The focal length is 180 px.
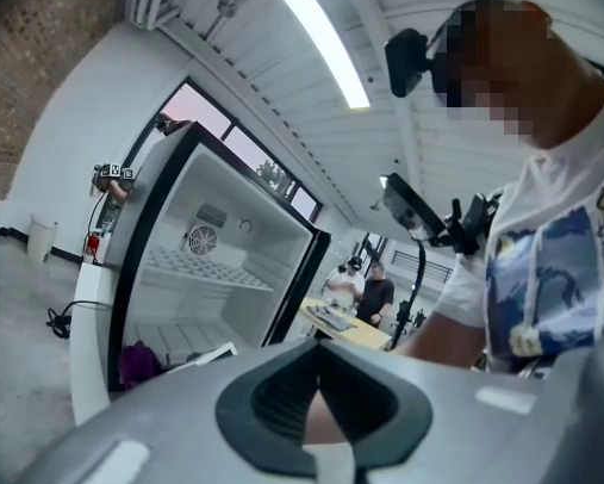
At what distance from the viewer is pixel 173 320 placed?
1.443 ft

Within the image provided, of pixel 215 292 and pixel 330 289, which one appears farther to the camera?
pixel 330 289

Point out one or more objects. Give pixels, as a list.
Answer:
- cloth (136, 364)
- fridge (205, 264)

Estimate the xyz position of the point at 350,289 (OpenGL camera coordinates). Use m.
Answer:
(0.616, -0.594, -2.176)

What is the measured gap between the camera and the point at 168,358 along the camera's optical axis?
322 mm

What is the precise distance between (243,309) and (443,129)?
209.4cm

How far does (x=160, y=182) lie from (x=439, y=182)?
105.25 inches

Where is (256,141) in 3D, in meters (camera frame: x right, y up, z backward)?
(-0.712, 1.570, -2.603)

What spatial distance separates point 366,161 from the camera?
2.368 metres

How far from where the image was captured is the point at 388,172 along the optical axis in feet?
7.638

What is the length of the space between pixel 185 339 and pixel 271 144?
2.887 metres

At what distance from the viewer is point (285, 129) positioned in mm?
2441

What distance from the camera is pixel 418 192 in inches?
85.18

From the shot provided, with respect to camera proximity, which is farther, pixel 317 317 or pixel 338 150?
pixel 338 150

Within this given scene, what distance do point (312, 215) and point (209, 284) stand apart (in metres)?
3.575

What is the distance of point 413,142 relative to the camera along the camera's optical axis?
1494 mm

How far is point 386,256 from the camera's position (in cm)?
426.7

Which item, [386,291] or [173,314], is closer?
[173,314]
